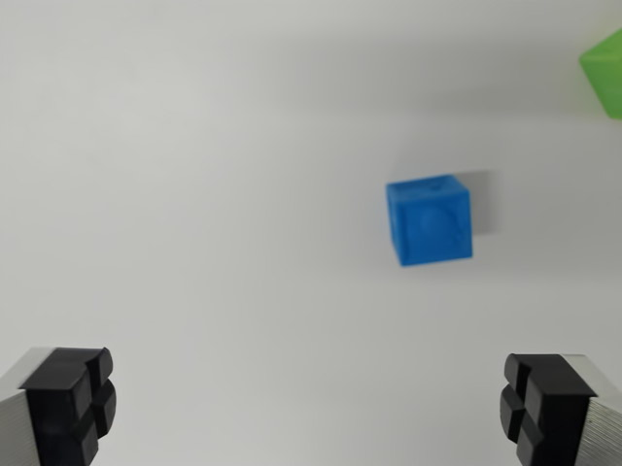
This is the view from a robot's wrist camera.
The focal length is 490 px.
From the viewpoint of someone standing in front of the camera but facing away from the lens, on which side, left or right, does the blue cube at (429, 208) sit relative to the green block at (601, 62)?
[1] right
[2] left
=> [2]
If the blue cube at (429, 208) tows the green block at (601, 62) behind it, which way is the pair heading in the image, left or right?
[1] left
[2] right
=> [1]
